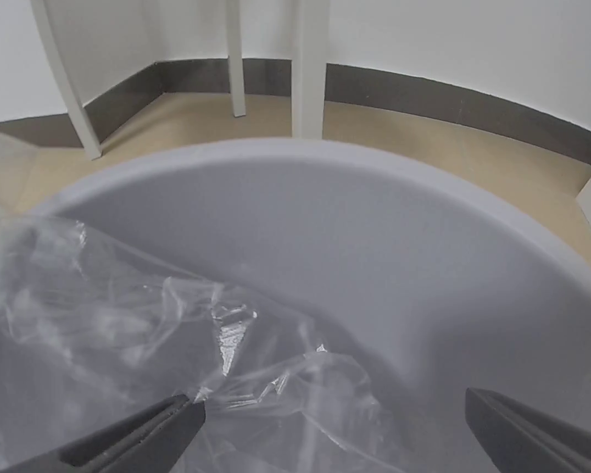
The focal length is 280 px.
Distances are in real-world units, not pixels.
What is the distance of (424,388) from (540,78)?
2.427ft

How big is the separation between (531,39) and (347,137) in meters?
0.47

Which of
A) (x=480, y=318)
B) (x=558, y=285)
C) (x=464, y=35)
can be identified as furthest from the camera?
(x=464, y=35)

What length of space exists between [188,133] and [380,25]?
0.47 m

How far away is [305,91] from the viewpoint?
25.6cm

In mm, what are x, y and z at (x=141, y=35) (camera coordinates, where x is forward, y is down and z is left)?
(598, -508, 399)

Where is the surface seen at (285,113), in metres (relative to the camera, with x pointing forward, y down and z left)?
(0.624, -0.279, 0.026)

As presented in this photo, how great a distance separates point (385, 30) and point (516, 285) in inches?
25.62

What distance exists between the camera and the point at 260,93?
69.4 centimetres

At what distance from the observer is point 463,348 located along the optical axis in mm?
94

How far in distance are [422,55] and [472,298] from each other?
0.65 metres

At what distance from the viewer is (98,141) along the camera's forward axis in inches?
21.14

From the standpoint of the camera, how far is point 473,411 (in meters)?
0.08

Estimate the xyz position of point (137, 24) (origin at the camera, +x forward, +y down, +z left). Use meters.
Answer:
(0.569, -0.523, 0.403)

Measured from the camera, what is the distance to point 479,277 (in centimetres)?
7.9

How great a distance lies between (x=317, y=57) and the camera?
23.3 cm

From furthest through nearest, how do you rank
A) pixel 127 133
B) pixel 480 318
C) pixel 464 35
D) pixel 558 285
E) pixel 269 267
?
1. pixel 127 133
2. pixel 464 35
3. pixel 269 267
4. pixel 480 318
5. pixel 558 285

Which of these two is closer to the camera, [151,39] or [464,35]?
[464,35]

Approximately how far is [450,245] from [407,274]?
2.1 cm

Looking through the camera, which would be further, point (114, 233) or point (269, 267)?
point (269, 267)

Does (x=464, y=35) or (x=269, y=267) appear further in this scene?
(x=464, y=35)

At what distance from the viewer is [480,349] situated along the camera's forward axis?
0.09m

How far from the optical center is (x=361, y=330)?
132mm
